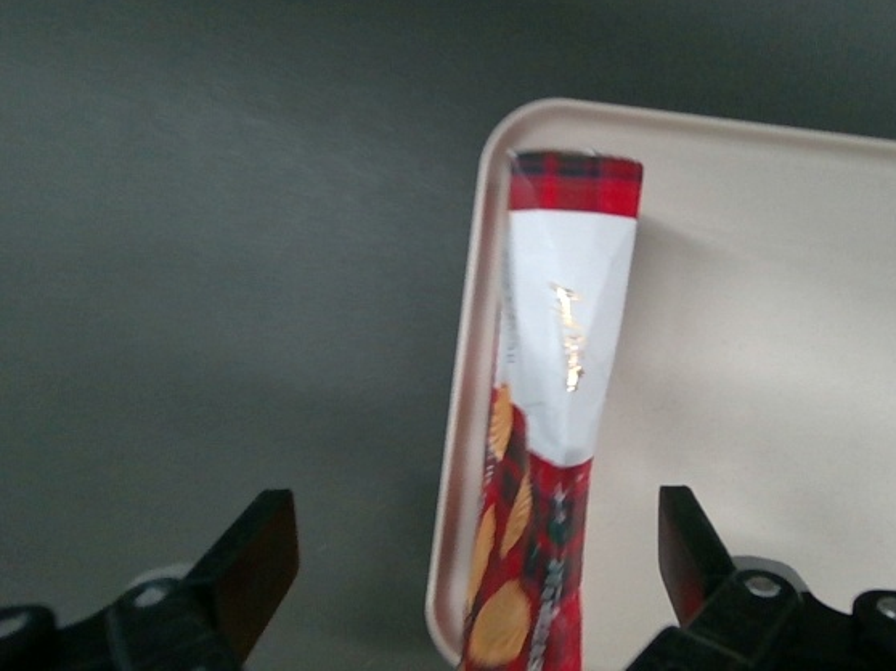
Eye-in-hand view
**Question:** Does this frame include the tray? Yes or no?
**Answer:** yes

**Question:** Can the camera see the red cookie box right now? Yes or no?
**Answer:** yes

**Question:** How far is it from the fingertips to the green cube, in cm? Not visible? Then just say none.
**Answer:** none

